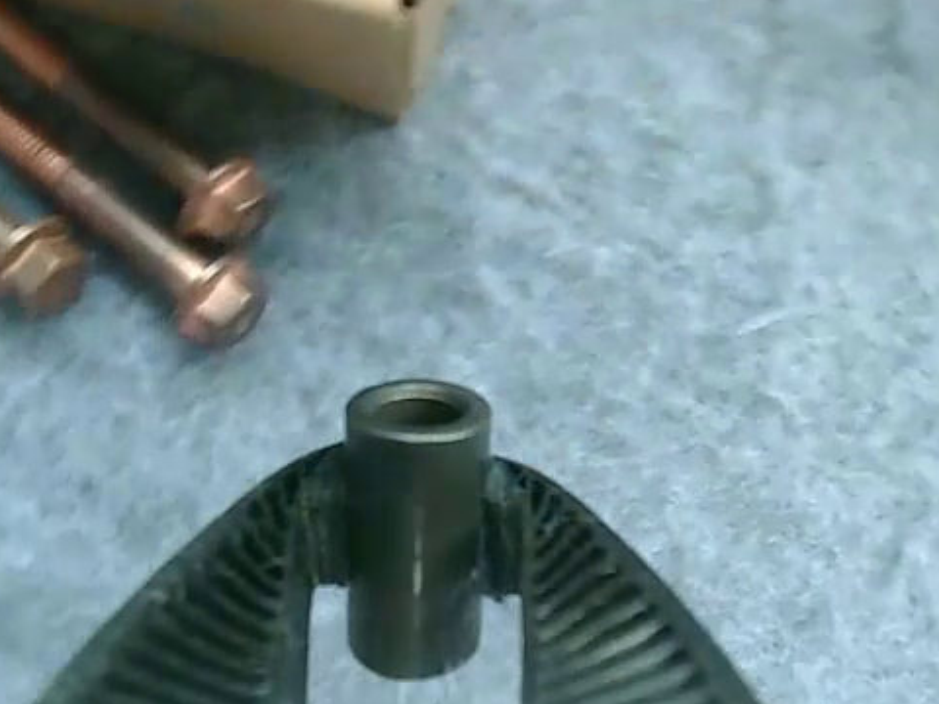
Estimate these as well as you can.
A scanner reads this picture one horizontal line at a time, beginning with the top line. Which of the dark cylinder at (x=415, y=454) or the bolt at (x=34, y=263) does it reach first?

the bolt

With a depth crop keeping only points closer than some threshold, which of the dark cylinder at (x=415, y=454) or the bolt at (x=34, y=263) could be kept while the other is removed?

the dark cylinder

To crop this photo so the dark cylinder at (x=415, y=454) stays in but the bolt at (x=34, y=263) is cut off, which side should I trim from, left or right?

left

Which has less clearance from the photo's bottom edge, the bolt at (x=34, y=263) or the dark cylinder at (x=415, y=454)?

the dark cylinder

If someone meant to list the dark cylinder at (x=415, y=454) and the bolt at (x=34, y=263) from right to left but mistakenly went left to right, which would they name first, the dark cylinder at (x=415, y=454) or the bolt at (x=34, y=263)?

the bolt

